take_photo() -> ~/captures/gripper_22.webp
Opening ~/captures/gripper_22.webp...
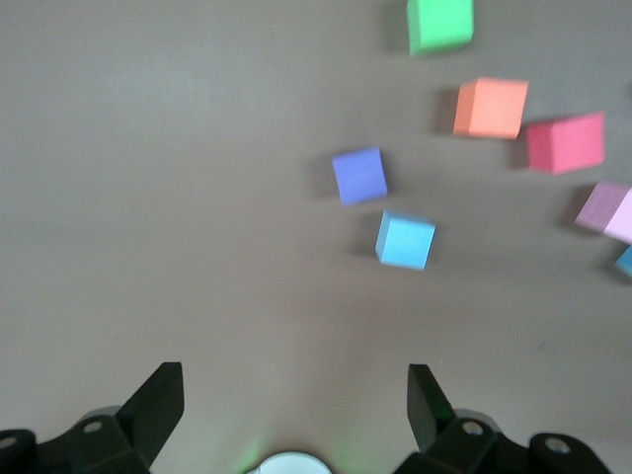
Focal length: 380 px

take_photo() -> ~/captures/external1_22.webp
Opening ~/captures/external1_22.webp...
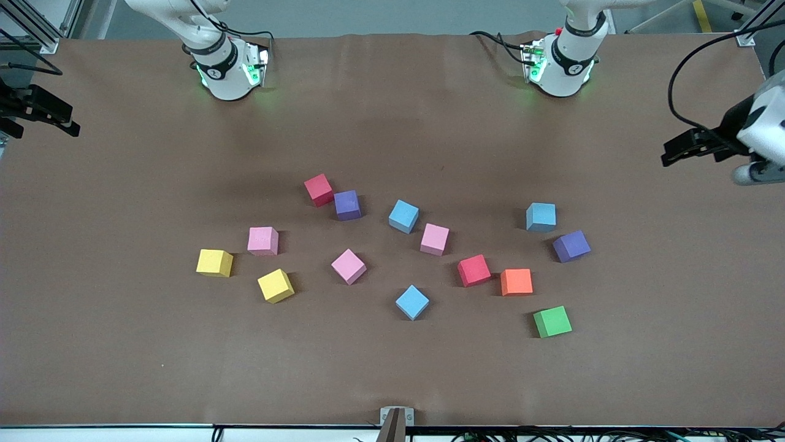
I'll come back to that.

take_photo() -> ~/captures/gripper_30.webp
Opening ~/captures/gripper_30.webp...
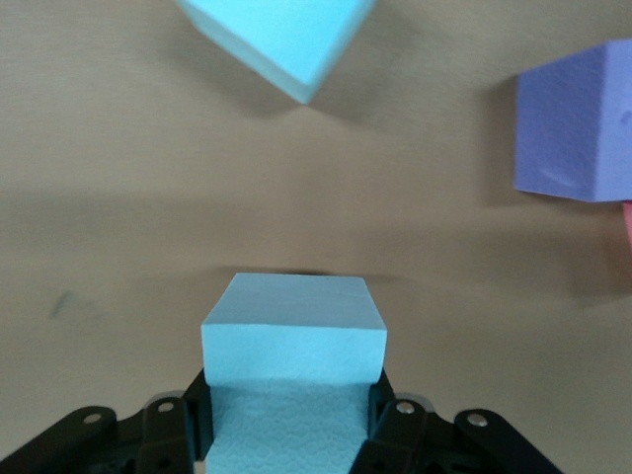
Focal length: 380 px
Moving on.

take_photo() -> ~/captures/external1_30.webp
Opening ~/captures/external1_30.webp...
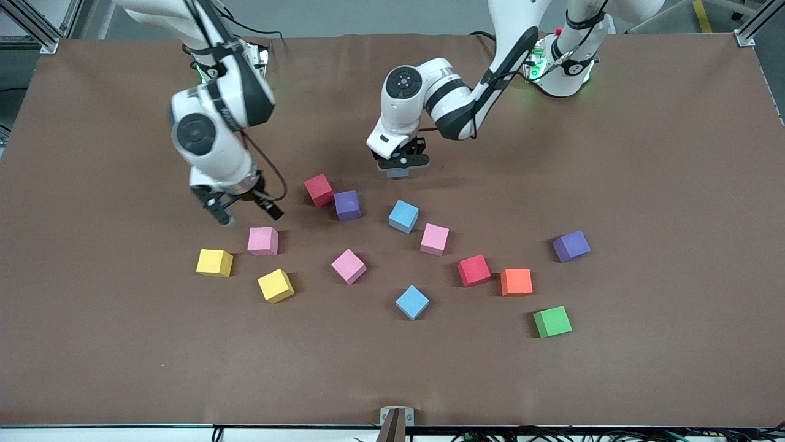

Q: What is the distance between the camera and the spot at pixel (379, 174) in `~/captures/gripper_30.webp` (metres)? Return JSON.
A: {"value_m": 0.202}
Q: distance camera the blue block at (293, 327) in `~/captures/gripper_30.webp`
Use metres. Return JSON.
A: {"value_m": 0.127}
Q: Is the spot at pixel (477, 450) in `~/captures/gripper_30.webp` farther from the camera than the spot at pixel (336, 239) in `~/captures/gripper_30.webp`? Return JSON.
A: {"value": false}
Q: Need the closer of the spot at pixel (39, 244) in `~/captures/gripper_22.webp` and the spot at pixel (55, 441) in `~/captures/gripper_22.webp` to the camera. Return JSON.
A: {"value": "spot at pixel (55, 441) in `~/captures/gripper_22.webp`"}
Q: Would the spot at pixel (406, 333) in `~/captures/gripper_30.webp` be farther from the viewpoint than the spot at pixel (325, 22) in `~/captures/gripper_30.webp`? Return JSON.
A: {"value": true}
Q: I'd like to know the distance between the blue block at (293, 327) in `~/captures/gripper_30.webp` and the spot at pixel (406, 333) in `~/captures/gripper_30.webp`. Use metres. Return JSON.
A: {"value_m": 0.115}
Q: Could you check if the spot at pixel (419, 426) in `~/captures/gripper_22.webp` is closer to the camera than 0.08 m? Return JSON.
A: {"value": false}
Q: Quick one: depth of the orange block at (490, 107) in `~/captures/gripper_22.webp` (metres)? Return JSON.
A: {"value_m": 0.461}
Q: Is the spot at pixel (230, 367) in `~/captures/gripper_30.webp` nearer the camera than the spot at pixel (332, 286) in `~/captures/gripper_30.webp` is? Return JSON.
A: {"value": true}
